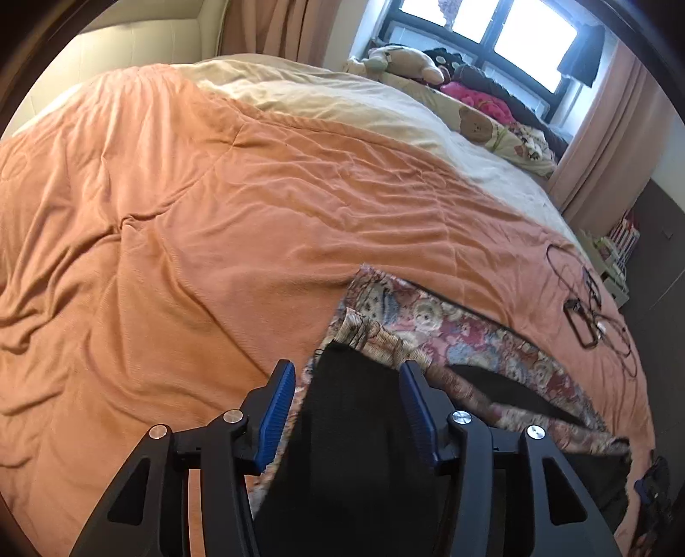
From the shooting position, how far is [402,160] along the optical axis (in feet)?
1.538

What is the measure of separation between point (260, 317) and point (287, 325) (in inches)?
0.86

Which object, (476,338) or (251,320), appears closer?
(251,320)

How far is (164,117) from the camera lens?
31.1 cm

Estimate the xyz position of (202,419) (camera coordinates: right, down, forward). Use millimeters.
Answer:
(-100, 86, 154)

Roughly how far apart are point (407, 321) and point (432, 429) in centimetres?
17.1

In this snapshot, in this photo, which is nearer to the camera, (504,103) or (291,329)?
(291,329)

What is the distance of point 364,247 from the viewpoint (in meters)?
0.298

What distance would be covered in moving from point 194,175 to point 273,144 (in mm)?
150

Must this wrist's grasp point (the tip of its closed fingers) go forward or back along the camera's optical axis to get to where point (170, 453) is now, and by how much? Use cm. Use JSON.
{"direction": "back", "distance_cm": 7.6}

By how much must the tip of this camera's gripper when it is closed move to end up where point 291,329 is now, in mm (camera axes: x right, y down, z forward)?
(-41, -10, 73)

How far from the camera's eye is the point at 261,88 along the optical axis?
0.476 m

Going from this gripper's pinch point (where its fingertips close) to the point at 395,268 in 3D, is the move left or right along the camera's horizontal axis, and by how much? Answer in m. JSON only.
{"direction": "right", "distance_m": 0.056}

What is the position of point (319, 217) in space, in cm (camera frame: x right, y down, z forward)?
(-3.1, -9.9, 31.8)

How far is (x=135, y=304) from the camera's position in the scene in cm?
17.3

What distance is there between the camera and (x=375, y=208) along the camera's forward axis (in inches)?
14.43

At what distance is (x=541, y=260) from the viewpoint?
0.431 m

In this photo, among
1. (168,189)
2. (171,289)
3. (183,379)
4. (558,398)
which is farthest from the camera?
(168,189)

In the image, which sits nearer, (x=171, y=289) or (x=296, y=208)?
(x=171, y=289)

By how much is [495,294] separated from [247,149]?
0.451 m

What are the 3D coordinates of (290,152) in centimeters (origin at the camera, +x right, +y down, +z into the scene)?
(-9.2, -24.5, 39.2)

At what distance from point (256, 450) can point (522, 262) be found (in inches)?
19.21

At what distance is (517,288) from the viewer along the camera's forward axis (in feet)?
1.117

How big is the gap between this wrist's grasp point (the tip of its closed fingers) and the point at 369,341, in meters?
0.072

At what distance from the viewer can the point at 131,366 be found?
6.00 inches

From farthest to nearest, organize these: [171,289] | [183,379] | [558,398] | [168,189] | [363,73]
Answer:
1. [363,73]
2. [168,189]
3. [558,398]
4. [171,289]
5. [183,379]

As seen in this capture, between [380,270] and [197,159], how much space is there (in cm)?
34.6
